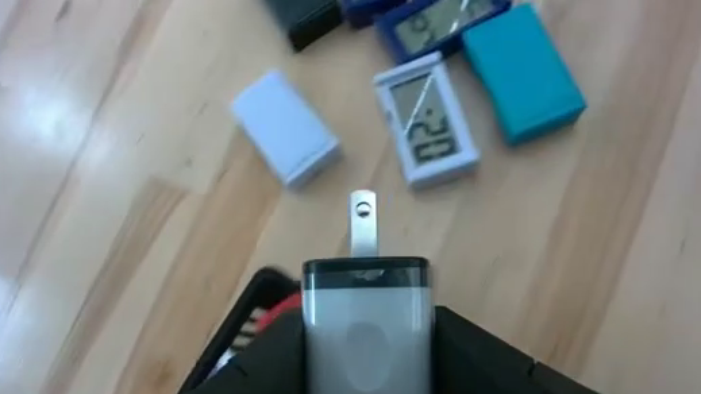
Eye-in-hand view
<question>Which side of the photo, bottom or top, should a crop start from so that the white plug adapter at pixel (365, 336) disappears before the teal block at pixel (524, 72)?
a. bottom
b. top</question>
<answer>a</answer>
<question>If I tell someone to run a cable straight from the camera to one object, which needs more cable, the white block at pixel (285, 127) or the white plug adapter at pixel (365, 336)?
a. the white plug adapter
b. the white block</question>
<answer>b</answer>
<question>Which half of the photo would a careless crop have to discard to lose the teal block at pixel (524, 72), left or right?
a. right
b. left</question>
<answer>a</answer>
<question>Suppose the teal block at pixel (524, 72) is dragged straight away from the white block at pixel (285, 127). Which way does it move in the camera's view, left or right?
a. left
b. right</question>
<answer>b</answer>
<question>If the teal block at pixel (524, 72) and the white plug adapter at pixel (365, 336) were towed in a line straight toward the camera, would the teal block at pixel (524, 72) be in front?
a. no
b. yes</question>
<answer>a</answer>
